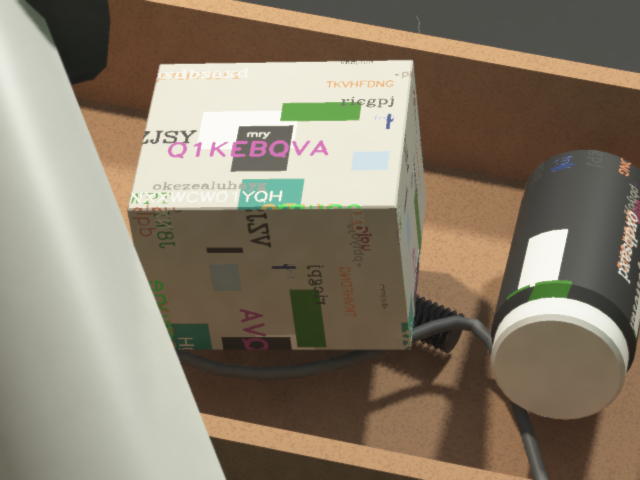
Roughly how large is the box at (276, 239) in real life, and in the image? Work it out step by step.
Real size ≈ 12.6 cm
Edge pixels: (275, 63), (278, 349)
Apparent size = sqrt((278 - 275)^2 + (349 - 63)^2) = 286 px
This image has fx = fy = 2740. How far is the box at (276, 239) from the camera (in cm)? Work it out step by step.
Distance from the camera = focal length * real size / apparent size = 2740 * 12.6 / 286 = 120.7 cm
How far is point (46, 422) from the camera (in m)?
0.589
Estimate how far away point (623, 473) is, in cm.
119.8
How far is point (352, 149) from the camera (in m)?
1.161
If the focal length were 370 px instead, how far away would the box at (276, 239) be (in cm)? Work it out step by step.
Distance from the camera = focal length * real size / apparent size = 370 * 12.6 / 286 = 16.3 cm
